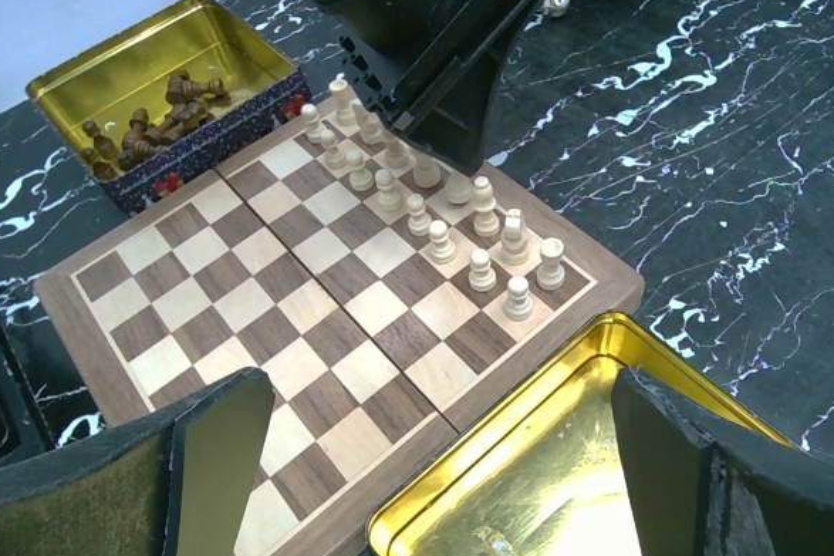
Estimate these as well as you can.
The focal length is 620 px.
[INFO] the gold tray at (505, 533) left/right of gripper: right
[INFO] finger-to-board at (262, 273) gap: 27.7cm
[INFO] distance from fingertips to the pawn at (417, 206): 24.7cm
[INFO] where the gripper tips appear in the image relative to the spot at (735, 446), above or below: above
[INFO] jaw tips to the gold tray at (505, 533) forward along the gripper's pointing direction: 3.0cm
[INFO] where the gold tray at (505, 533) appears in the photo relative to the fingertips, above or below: below
